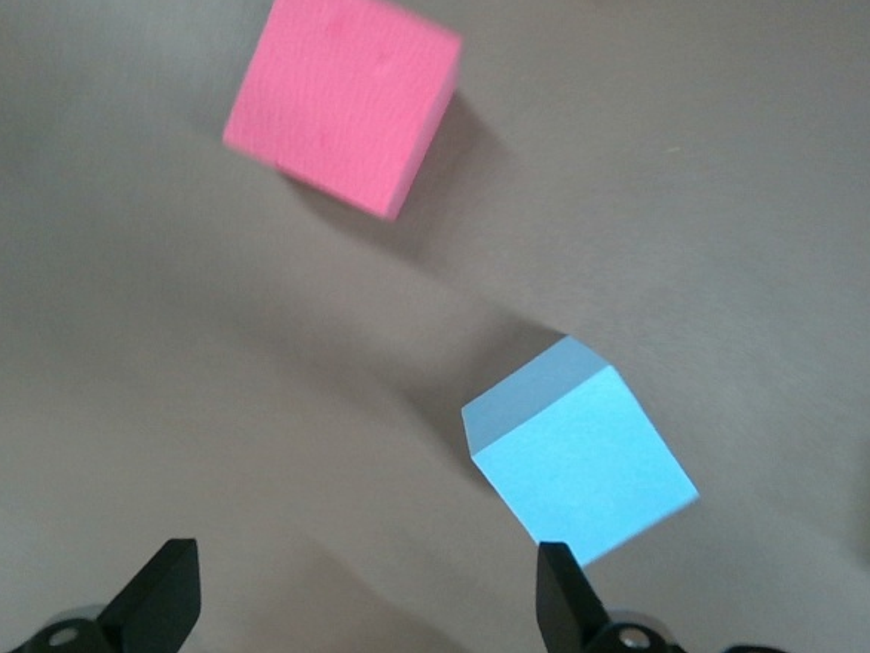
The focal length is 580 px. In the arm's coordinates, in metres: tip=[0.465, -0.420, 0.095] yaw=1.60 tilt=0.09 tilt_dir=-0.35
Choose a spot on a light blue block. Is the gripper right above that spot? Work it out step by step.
Light blue block: at (566, 445)
Spot straight below the gripper: (389, 450)
Offset right in the picture ≈ 0.067 m
Offset up in the picture ≈ 0.022 m
Picture right, in the arm's axes = (cos(yaw), sin(yaw)) = (cos(1.60), sin(1.60)) = (-0.029, 1.000)
Picture up, in the arm's axes = (-sin(yaw), cos(yaw)) = (-1.000, -0.029)
Move = offset right * picture right + offset up * picture up = 0.067 * (-0.029, 1.000) + 0.022 * (-1.000, -0.029) = (-0.024, 0.066) m
Target = tip + move = (0.465, -0.420) + (-0.024, 0.066) = (0.441, -0.354) m
Distance to move = sqrt((-0.024)^2 + 0.066^2) = 0.070 m
Lined up (within 0.02 m)? 0.070 >= 0.02, so no
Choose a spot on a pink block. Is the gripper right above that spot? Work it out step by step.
Pink block: at (348, 86)
Spot straight below the gripper: (389, 450)
Offset right in the picture ≈ -0.006 m
Offset up in the picture ≈ 0.142 m
Picture right, in the arm's axes = (cos(yaw), sin(yaw)) = (cos(1.60), sin(1.60)) = (-0.029, 1.000)
Picture up, in the arm's axes = (-sin(yaw), cos(yaw)) = (-1.000, -0.029)
Move = offset right * picture right + offset up * picture up = -0.006 * (-0.029, 1.000) + 0.142 * (-1.000, -0.029) = (-0.142, -0.010) m
Target = tip + move = (0.465, -0.420) + (-0.142, -0.010) = (0.323, -0.430) m
Distance to move = sqrt((-0.142)^2 + (-0.010)^2) = 0.142 m
Lined up (within 0.02 m)? 0.142 >= 0.02, so no
